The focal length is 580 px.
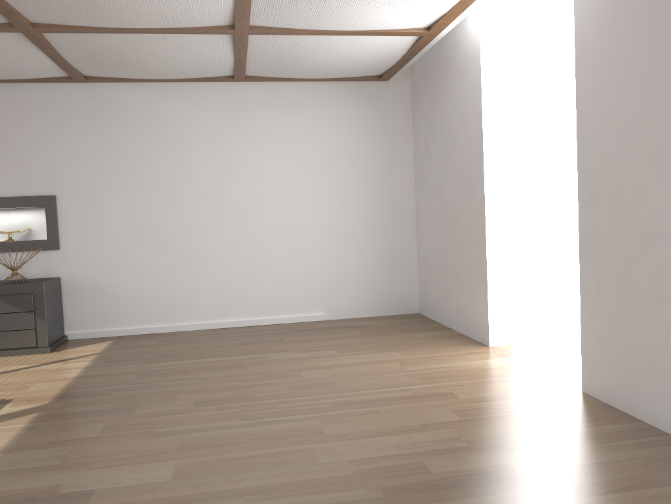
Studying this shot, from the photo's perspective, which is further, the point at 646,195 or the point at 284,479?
the point at 646,195

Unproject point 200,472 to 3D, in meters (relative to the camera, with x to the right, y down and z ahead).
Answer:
(-0.57, 0.92, 2.43)

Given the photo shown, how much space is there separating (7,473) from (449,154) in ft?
12.9

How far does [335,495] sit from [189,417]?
4.06 ft

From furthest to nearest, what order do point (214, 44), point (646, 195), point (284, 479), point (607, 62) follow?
point (214, 44)
point (607, 62)
point (646, 195)
point (284, 479)

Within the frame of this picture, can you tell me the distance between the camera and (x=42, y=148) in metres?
5.41

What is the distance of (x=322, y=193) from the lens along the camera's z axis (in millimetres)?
5887

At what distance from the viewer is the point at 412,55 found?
15.9 ft

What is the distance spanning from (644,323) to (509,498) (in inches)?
46.7

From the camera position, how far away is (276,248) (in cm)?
583

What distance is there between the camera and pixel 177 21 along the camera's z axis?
12.4 ft

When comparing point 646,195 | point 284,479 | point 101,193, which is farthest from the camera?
point 101,193

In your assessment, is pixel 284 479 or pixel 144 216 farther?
pixel 144 216

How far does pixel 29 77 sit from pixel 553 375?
15.7 ft

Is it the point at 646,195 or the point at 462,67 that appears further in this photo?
the point at 462,67

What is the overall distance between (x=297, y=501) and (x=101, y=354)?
321 cm

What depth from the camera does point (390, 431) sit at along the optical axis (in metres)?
2.80

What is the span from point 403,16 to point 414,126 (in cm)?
215

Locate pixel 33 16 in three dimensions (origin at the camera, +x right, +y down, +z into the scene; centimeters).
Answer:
(-189, -147, 364)

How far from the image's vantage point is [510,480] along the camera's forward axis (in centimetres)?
223

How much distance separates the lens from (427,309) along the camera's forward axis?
5856 mm

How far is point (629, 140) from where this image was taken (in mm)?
2774

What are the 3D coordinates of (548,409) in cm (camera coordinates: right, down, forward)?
(110, 81, 301)
